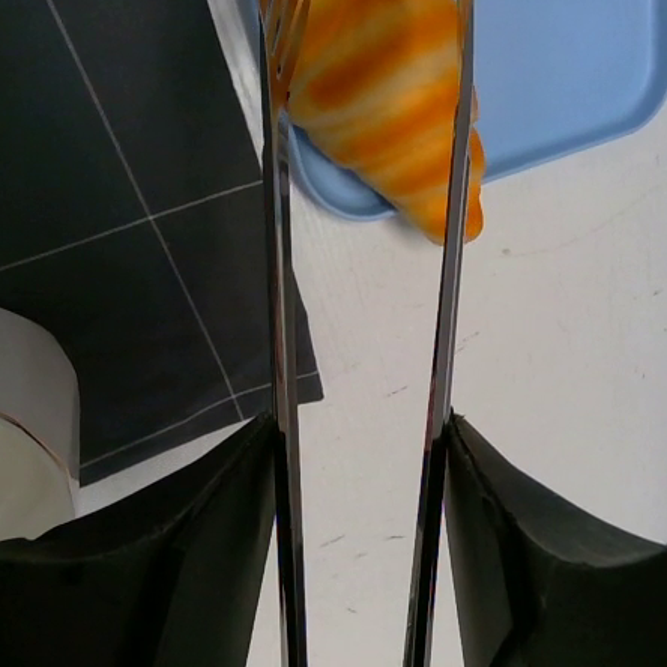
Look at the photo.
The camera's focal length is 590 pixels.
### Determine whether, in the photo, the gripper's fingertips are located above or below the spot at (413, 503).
Above.

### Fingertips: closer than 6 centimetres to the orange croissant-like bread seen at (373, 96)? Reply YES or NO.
NO.

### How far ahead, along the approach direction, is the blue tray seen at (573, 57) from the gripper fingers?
~227 millimetres.

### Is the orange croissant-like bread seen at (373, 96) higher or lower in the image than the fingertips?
Higher.

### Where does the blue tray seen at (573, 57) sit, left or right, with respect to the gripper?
Right.

